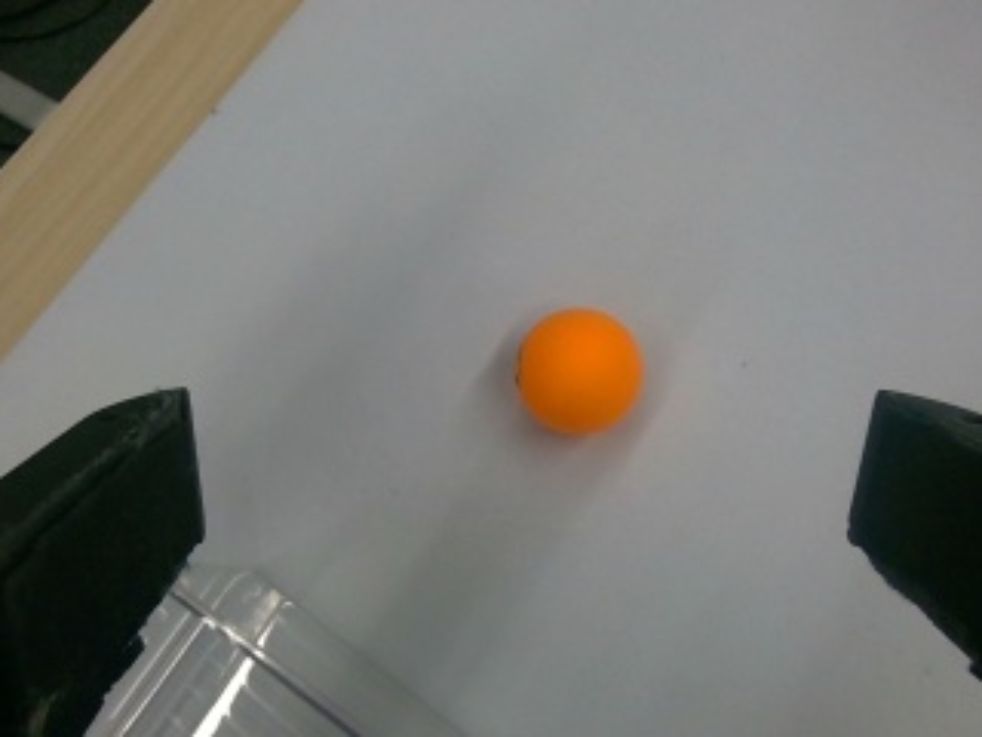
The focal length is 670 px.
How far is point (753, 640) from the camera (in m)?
0.205
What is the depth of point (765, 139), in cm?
26.0
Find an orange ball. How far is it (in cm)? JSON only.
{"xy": [581, 360], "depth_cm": 20.1}
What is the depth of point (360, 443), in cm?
24.0
